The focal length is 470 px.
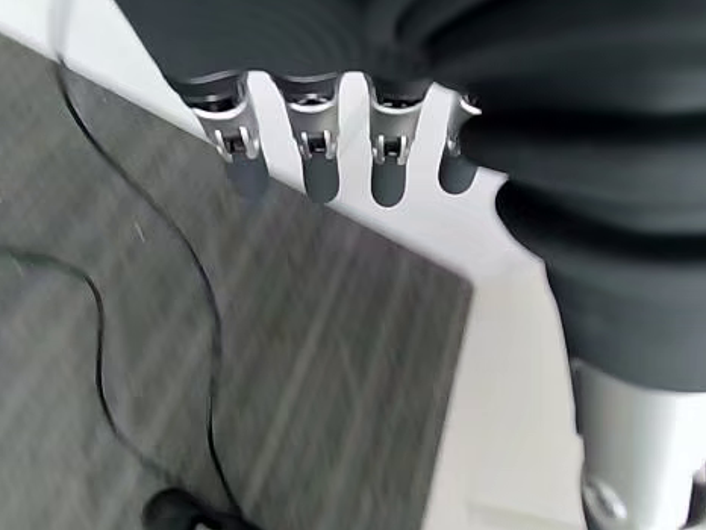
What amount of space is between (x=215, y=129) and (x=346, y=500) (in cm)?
71.8

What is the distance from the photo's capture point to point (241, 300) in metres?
0.797

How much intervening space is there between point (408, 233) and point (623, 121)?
0.884 m

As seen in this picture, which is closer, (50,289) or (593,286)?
(593,286)

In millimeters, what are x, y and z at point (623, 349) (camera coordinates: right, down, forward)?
(43, 13, 73)

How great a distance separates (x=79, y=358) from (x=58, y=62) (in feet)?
1.628

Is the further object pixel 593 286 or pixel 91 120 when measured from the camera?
pixel 91 120

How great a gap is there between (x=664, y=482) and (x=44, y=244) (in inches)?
32.00

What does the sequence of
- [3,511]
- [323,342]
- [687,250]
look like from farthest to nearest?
[323,342]
[3,511]
[687,250]

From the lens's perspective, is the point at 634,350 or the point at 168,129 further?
the point at 168,129

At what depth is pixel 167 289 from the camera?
76.0cm

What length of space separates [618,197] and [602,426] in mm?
46

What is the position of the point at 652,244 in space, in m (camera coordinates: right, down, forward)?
(0.042, -0.003, 0.064)

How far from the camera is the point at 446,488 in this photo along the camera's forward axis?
0.773 m

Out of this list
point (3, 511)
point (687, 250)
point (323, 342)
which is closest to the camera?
point (687, 250)

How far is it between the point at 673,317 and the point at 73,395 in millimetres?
743

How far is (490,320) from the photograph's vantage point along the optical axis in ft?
2.946

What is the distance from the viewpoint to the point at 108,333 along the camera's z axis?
0.706 meters

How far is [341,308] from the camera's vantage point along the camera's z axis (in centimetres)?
86.1

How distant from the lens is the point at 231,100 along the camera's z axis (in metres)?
0.125

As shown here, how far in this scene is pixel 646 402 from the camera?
74 mm

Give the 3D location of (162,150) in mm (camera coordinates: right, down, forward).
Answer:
(-325, -198, 849)

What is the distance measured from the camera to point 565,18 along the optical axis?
0.053m
